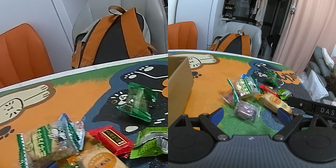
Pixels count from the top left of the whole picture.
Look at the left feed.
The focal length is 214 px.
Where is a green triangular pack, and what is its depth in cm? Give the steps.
Location: (138, 102)
Endpoints: (132, 116), (144, 86)
Apparent span = √((144 - 132)² + (116 - 86)²) = 32 px
Real span ≈ 4.6 cm
Distance = focal length · real span / apparent span = 214 · 4.6 / 32 = 30.8 cm
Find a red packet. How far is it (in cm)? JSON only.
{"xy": [112, 139], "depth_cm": 25.7}
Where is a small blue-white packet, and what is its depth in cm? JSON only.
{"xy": [81, 130], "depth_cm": 27.9}
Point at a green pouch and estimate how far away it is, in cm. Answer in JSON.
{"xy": [158, 143], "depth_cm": 22.2}
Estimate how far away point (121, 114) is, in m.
0.325
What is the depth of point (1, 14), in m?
1.085
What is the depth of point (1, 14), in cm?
108.7
